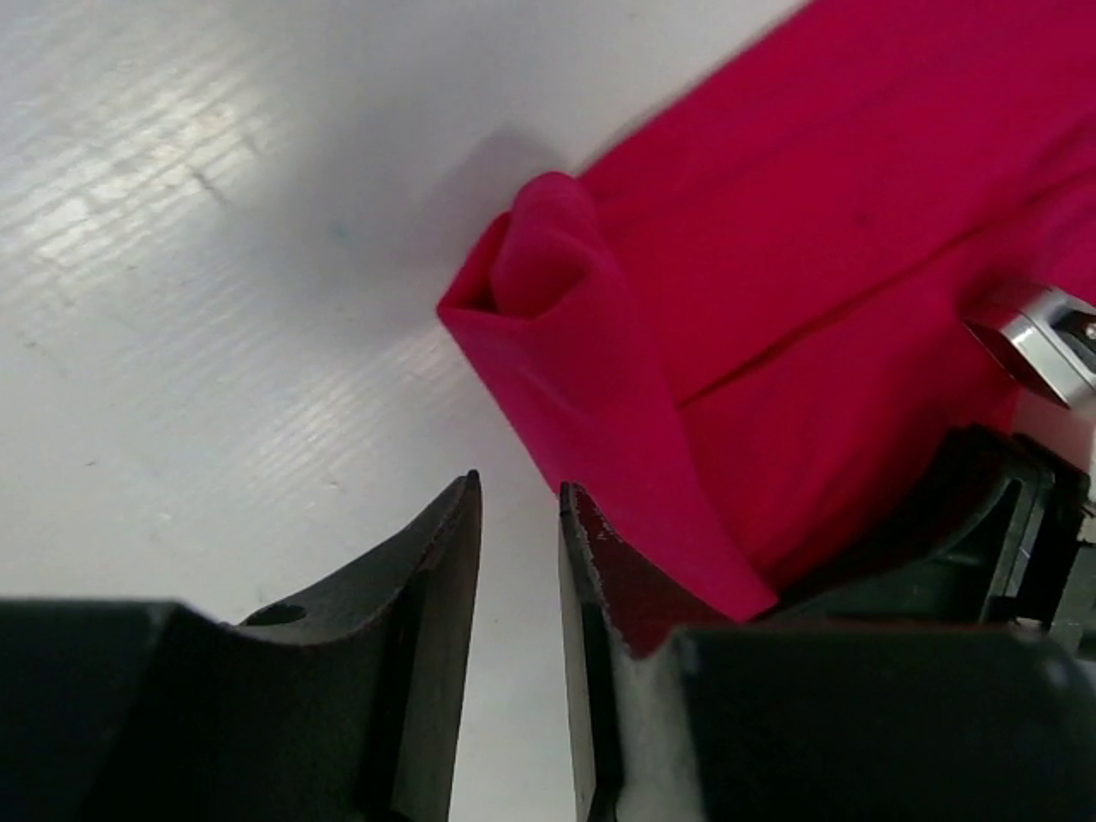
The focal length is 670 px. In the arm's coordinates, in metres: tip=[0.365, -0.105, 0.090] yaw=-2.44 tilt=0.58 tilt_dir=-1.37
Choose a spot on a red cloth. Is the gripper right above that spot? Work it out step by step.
Red cloth: pixel (713, 333)
Spot straight below the gripper: (456, 381)
Offset right in the picture ≈ 0.092 m
Offset up in the picture ≈ 0.011 m
Picture right, in the arm's axes = (cos(yaw), sin(yaw)) = (cos(-2.44), sin(-2.44)) = (-0.764, -0.645)
Picture up, in the arm's axes = (-sin(yaw), cos(yaw)) = (0.645, -0.764)
Move = offset right * picture right + offset up * picture up = 0.092 * (-0.764, -0.645) + 0.011 * (0.645, -0.764) = (-0.063, -0.068) m
New position = tip + move = (0.365, -0.105) + (-0.063, -0.068) = (0.302, -0.173) m
Distance to move = sqrt((-0.063)^2 + (-0.068)^2) = 0.093 m
Lined up (within 0.02 m)? 0.093 >= 0.02, so no
